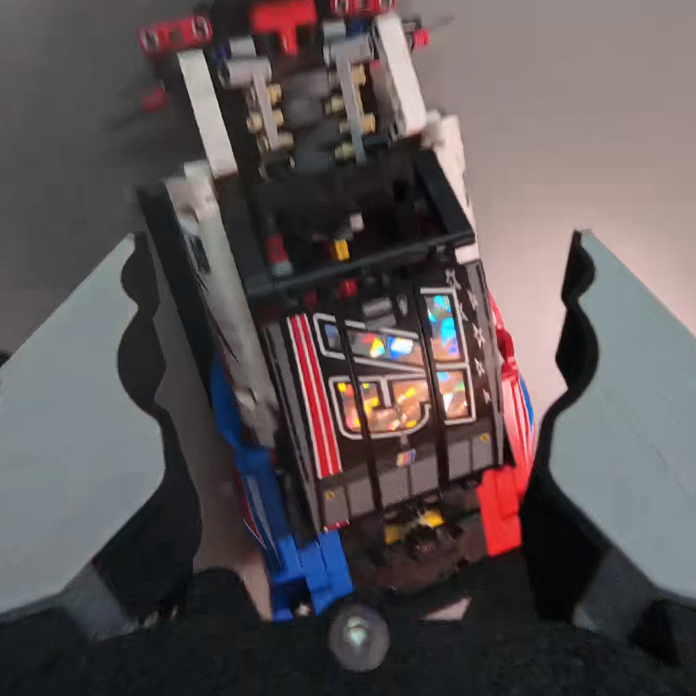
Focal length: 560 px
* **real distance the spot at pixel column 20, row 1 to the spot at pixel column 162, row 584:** 20.0 centimetres
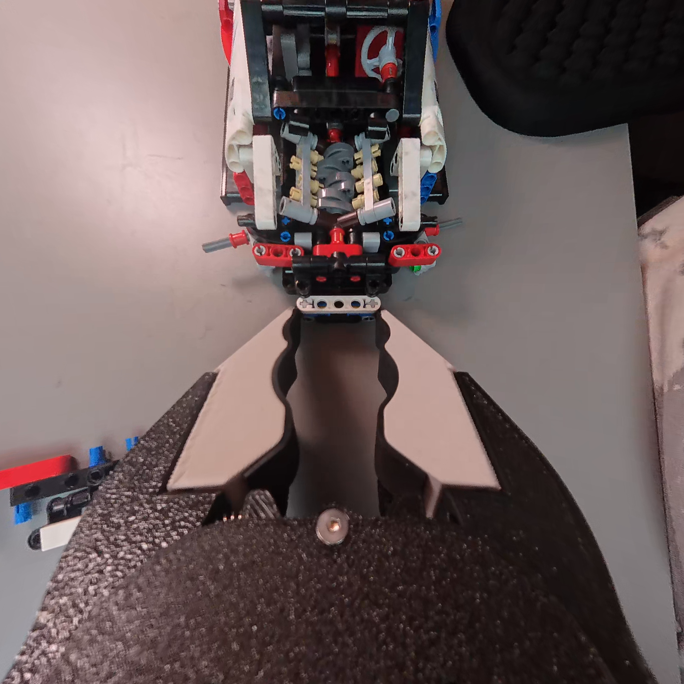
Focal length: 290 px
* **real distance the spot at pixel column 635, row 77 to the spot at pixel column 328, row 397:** 26.1 centimetres
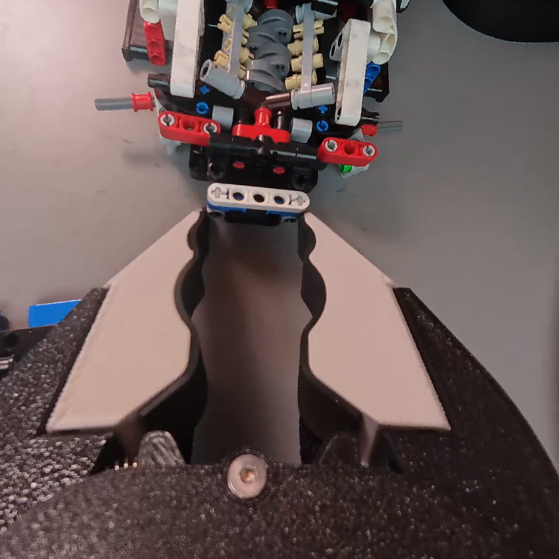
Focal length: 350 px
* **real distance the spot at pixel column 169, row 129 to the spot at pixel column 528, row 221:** 18.3 centimetres
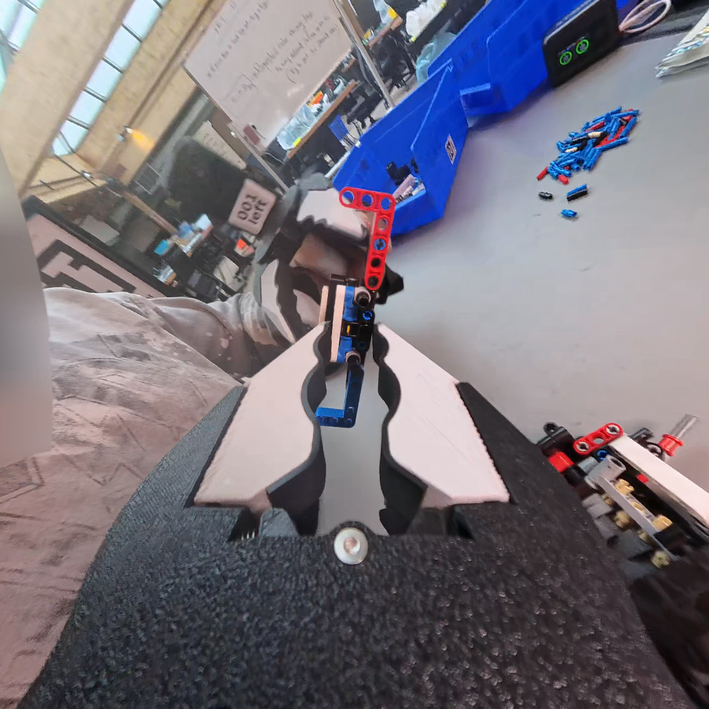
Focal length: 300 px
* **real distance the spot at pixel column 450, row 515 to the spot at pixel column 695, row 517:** 11.8 centimetres
